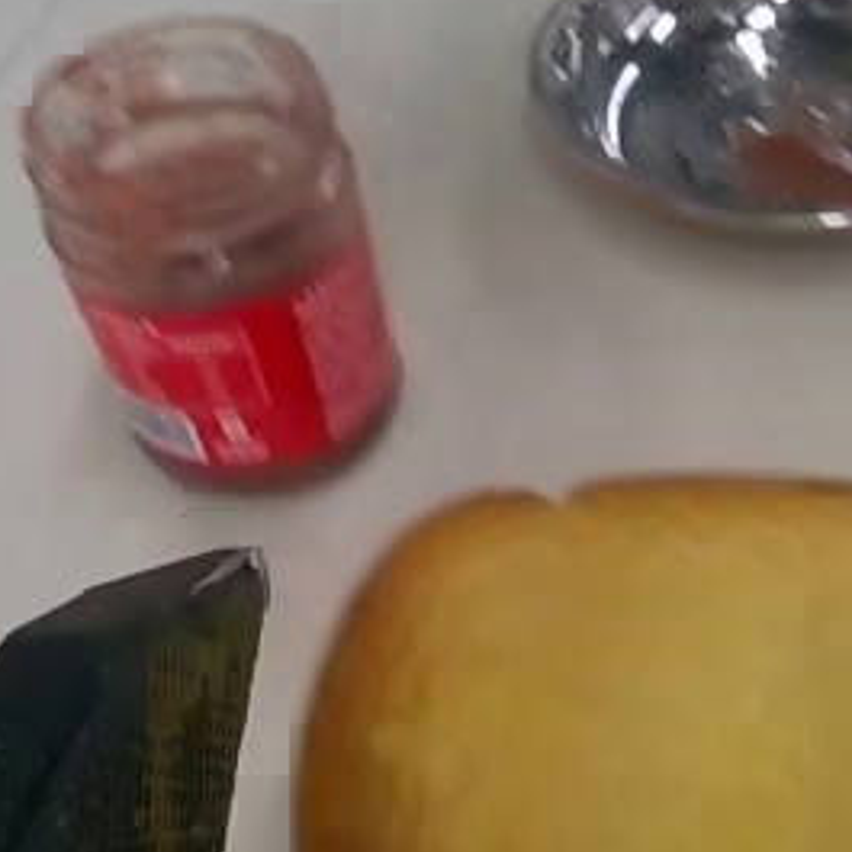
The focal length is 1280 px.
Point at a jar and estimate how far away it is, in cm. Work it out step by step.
Pixel: (188, 152)
Endpoints: (133, 29), (306, 472)
Size in pixels = sqrt((306 - 133)^2 + (472 - 29)^2) = 476 px
True size: about 9.1 cm
Distance = focal length * true size / size in pixels = 1280 * 9.1 / 476 = 24.5 cm
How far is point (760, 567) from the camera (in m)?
0.220
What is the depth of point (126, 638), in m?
0.076
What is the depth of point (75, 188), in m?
0.220
